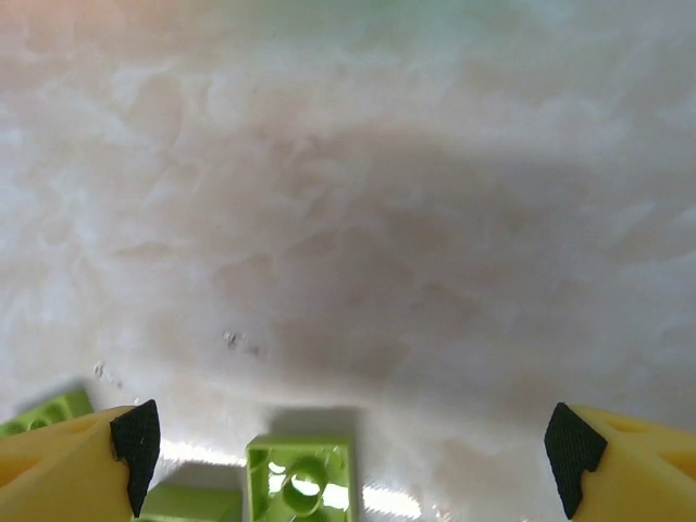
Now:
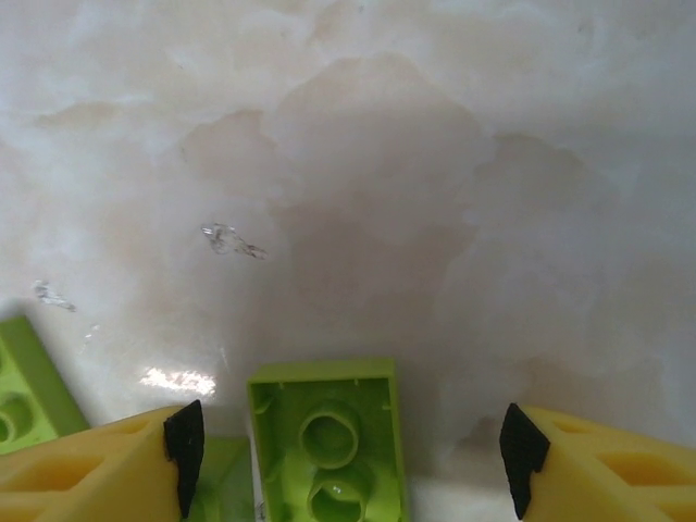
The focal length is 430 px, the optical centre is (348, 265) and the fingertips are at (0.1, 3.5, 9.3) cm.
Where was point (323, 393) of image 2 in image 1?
[301, 458]
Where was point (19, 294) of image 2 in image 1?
[82, 372]
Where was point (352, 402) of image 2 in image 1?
[321, 467]
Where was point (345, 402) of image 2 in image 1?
[316, 466]
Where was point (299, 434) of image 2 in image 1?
[280, 488]
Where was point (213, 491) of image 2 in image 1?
out of view
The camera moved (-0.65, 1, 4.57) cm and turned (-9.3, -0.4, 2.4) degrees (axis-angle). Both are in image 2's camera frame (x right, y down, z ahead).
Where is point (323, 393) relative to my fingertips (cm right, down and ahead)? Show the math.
In image 1: (301, 458)
Lens distortion: small, but there's too little parallax to triangulate reliably
Depth by eye ≈ 9.6 cm
Right of the camera = (x − centre x) × depth ÷ focal length = (323 − 348) × 9.6 ÷ 430 = -0.6 cm
Down from the camera = (y − centre y) × depth ÷ focal length = (393 − 265) × 9.6 ÷ 430 = 2.9 cm
Offset = (right, down, depth) − fingertips = (-0.6, 2.9, 9.6) − (0.1, 3.5, 9.3) = (-0.7, -0.6, 0.3) cm
Would the fingertips close on that exact spot? maybe
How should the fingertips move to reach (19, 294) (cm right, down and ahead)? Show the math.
In image 1: (82, 372)
Lens distortion: small
Corrected for the turn = (82, 372) rotated by (9.3, 0.4, -2.4) degrees = (97, 310)
Disparity in x = 97 − 19 = 78 px
Pixels from centre = 97 − 348 = -251 px
Depth = (focal length × move right − pixels from centre × move ahead) ÷ disparity = (430 × (-0.65) − (-251) × 4.57) ÷ 78 = (-279.5 − (-1147.07)) ÷ 78 = 867.57 ÷ 78 = 11.1 cm
Right of the camera = (x − centre x) × depth ÷ focal length = (19 − 348) × 11.1 ÷ 430 = -8.5 cm
Down from the camera = (y − centre y) × depth ÷ focal length = (294 − 265) × 11.1 ÷ 430 = 0.7 cm
Offset = (right, down, depth) − fingertips = (-8.5, 0.7, 11.1) − (0.1, 3.5, 9.3) = (-8.6, -2.8, 1.8) cm
Would the fingertips close on that exact spot? no
